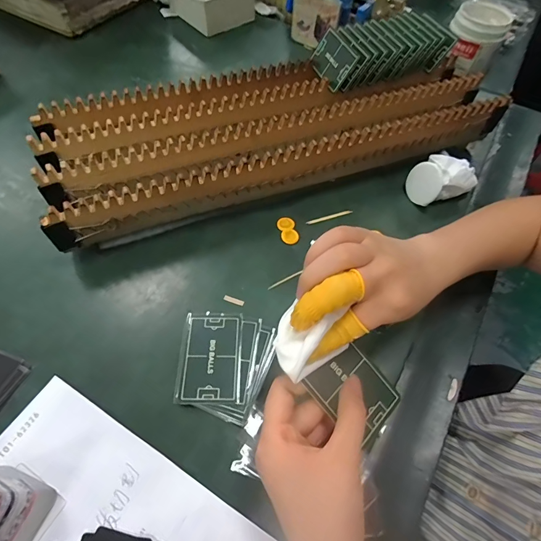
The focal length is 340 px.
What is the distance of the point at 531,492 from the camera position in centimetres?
25.3

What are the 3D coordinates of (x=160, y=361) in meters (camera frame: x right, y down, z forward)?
(-0.106, 0.087, 0.330)

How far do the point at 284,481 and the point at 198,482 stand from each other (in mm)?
108

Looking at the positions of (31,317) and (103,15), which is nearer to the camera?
(31,317)

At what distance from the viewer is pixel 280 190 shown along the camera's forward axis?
420 mm

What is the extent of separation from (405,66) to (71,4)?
0.565m

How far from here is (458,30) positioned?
573 mm

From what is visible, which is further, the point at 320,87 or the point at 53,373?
the point at 320,87

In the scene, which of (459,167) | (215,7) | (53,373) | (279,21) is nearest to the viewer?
(53,373)

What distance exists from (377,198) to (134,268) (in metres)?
0.317

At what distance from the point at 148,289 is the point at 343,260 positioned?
239mm

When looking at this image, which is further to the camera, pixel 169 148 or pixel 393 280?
pixel 169 148

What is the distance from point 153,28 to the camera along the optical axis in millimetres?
661

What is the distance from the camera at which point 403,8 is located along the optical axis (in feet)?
2.248

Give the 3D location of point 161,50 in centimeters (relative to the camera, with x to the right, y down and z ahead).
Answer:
(-19.8, -40.1, 62.5)

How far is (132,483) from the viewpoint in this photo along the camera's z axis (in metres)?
0.282

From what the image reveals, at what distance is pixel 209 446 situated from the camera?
0.296 metres

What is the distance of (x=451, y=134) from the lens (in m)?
0.459

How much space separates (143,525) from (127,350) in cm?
14.3

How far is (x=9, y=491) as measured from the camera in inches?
8.93

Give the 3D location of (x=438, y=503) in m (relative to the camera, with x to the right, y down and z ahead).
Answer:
(0.159, 0.221, 0.326)

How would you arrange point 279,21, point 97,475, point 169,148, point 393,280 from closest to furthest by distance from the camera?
point 393,280 → point 97,475 → point 169,148 → point 279,21

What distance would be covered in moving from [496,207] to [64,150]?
484 mm
